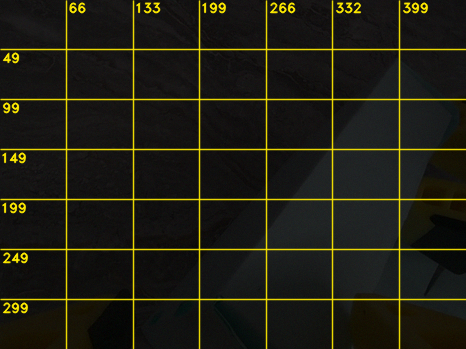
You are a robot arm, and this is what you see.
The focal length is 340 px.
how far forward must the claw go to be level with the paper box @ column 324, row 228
roughly 1.9 cm
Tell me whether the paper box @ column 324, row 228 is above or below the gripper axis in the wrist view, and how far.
1.5 cm up
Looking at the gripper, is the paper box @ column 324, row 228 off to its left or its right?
right
